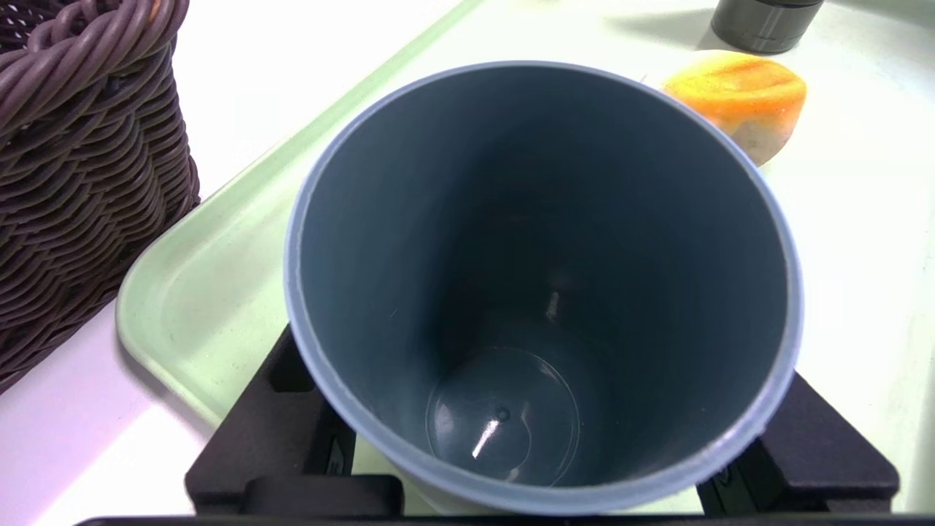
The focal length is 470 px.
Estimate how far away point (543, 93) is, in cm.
10.5
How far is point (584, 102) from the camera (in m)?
0.105
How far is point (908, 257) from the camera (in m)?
0.186
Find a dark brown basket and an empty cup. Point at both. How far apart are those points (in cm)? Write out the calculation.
Dark brown basket: at (73, 183), depth ≈ 13.7 cm
Empty cup: at (540, 256), depth ≈ 14.8 cm
Gap across the image ≈ 14.1 cm
Depth gap = 14.8 − 13.7 = 1.1 cm
Distance = √(gap across the image² + depth gap²) = √(14.1² + 1.1²) = 14.1 cm
